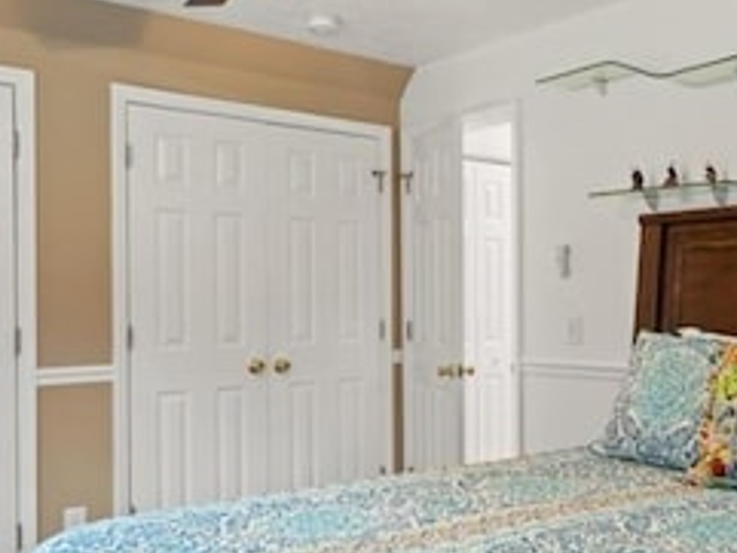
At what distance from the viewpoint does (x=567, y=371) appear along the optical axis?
3.71 metres

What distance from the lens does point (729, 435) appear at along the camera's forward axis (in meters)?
2.16

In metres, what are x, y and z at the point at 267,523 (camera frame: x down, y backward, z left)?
(0.52, -1.96, 0.20)

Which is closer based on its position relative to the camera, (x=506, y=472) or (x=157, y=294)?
(x=506, y=472)

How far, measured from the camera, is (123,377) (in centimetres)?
406

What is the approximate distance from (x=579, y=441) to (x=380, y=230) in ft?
5.34

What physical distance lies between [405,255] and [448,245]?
12.4 inches

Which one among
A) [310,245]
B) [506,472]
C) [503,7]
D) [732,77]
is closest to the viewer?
[506,472]

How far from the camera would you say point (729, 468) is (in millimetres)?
2131

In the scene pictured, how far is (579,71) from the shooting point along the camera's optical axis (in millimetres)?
3466

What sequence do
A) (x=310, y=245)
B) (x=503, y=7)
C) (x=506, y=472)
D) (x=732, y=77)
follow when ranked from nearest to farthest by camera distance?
1. (x=506, y=472)
2. (x=732, y=77)
3. (x=503, y=7)
4. (x=310, y=245)

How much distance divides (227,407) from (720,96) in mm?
2565

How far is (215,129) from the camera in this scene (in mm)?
4270

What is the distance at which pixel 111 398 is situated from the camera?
4.04 metres

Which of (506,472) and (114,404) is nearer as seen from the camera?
(506,472)

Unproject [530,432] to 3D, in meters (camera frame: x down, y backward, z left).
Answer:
(0.69, -3.87, -0.73)

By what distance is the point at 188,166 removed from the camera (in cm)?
421

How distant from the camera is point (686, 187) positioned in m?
3.21

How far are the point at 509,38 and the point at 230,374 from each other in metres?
2.01

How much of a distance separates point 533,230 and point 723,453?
1901mm

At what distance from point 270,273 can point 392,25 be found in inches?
50.8

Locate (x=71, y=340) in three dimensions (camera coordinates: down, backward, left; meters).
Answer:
(0.26, -3.96, 1.17)

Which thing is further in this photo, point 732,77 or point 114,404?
point 114,404
